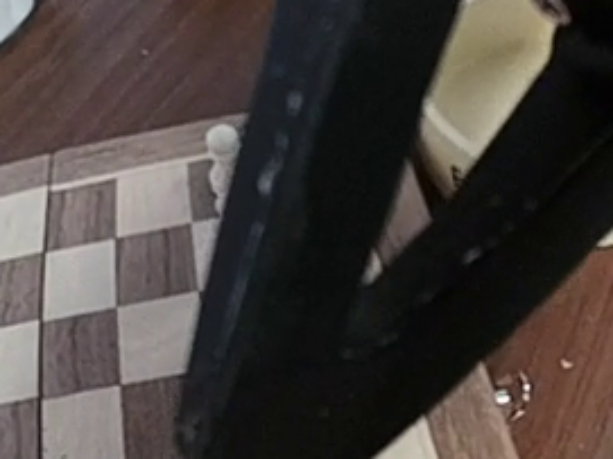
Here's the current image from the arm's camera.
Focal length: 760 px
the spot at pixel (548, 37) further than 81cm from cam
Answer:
No.
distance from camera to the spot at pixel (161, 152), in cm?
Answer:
Somewhere near 30.4cm.
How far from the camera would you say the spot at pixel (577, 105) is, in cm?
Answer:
Roughly 8.2cm from the viewpoint.
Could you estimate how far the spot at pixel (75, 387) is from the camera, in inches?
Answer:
I'd estimate 9.5in.
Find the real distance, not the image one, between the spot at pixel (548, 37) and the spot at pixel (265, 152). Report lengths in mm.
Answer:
I'd say 314mm.
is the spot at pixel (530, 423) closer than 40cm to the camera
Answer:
Yes.
